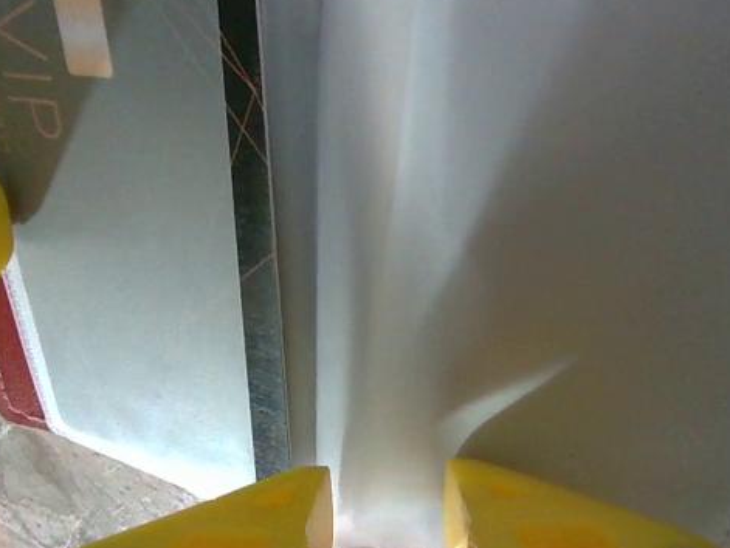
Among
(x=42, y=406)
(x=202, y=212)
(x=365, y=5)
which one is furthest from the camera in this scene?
(x=42, y=406)

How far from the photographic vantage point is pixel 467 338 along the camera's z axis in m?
0.080

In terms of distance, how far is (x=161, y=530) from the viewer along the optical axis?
0.072 m

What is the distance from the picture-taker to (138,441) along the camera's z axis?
0.121 meters

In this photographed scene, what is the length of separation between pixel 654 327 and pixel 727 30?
0.033m

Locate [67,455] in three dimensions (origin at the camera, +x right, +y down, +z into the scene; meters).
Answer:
(-0.072, 0.044, 0.149)

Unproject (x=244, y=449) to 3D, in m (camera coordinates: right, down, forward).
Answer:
(-0.021, 0.031, 0.107)

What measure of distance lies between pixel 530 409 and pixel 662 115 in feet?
0.134

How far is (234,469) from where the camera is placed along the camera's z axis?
0.111 metres

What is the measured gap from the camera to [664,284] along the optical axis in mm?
67

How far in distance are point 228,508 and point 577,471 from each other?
46mm

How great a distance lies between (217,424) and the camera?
0.107 meters

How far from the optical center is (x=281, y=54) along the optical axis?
0.074m

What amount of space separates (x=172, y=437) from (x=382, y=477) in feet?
0.138

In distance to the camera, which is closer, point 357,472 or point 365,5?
point 365,5

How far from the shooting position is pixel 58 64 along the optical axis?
0.086 meters

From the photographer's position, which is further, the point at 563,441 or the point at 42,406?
the point at 42,406
